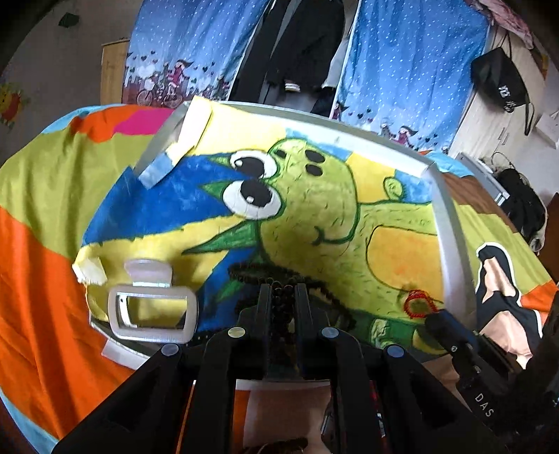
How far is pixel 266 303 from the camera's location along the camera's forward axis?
97mm

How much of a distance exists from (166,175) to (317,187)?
0.155 meters

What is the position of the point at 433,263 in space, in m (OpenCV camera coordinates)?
(0.178, 0.041, 0.202)

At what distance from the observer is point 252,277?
6.46 inches

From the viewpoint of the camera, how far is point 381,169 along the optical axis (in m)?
0.252

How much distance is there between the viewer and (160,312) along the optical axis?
13.7 centimetres

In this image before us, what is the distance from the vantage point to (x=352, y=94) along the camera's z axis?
0.741 meters

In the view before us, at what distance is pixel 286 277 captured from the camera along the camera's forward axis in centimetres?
16.9

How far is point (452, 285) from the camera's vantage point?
18.9 centimetres

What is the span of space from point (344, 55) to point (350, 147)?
0.770 metres

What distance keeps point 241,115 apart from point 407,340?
11.52 inches

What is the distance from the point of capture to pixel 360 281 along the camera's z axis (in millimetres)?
178

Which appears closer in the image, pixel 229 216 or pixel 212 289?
pixel 212 289

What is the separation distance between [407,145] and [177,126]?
97.3 centimetres

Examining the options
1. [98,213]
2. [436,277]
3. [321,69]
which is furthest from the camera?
[321,69]

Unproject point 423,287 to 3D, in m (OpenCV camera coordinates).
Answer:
(0.152, 0.063, 0.185)

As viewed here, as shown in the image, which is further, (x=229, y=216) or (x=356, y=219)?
(x=356, y=219)

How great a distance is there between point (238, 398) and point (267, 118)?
28.2 centimetres

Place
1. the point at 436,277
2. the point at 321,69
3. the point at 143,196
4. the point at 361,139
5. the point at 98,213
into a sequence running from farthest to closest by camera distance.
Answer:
the point at 321,69, the point at 361,139, the point at 436,277, the point at 143,196, the point at 98,213

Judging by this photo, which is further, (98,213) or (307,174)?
(307,174)

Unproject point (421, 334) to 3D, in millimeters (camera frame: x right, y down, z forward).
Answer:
(138, 103, 156)

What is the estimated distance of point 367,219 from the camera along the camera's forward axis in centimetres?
21.2

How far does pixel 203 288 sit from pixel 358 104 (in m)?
0.934
